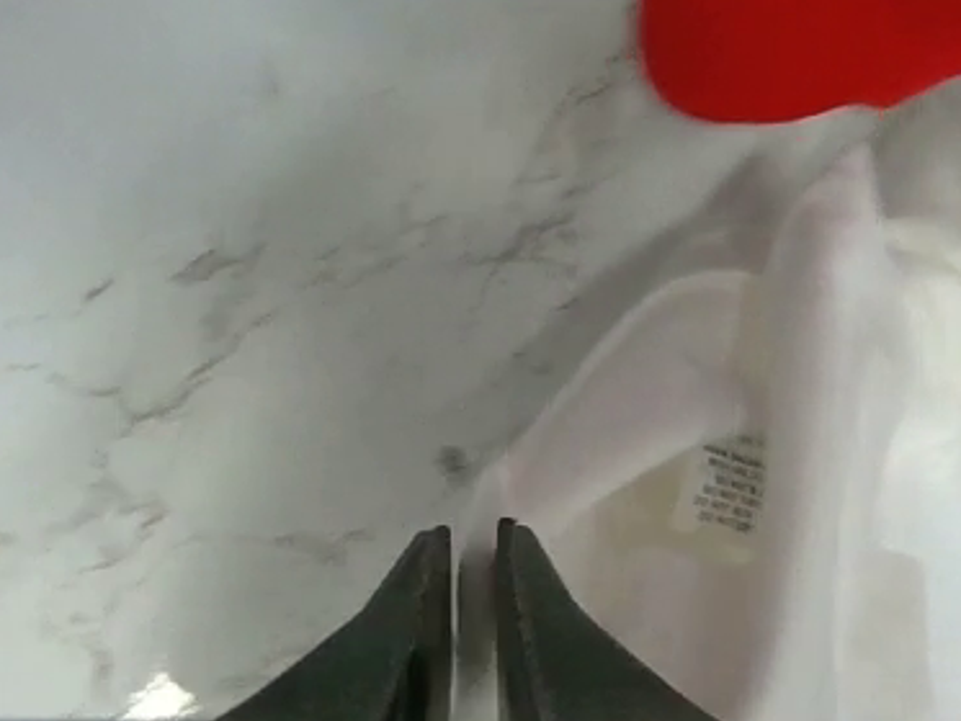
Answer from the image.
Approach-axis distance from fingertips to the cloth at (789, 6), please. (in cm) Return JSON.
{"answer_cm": 5.3}
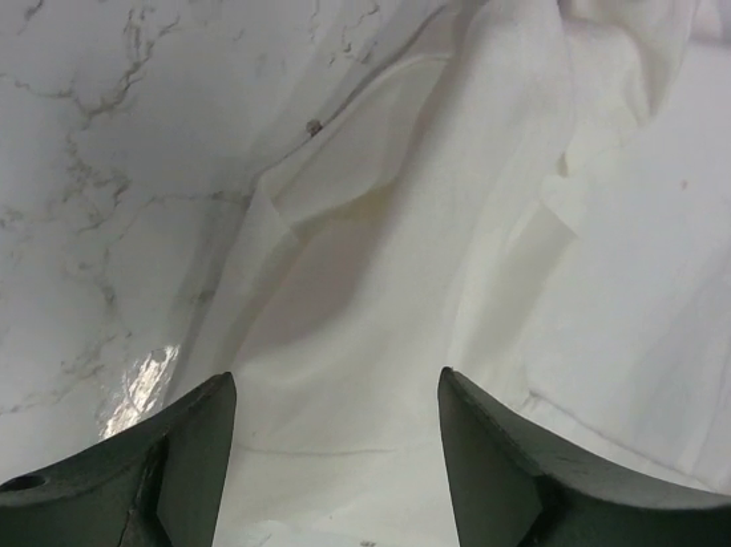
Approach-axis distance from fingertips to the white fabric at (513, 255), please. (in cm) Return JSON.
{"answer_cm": 10.0}
